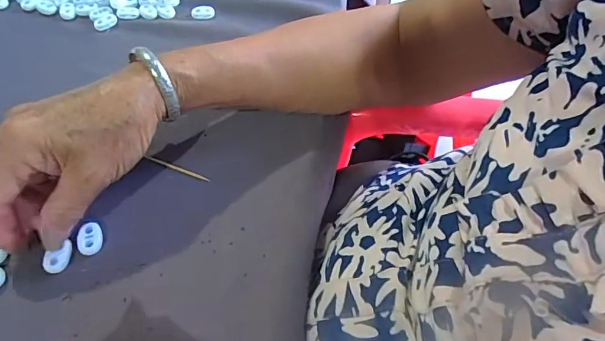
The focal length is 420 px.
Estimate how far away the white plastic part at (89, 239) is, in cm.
28.1
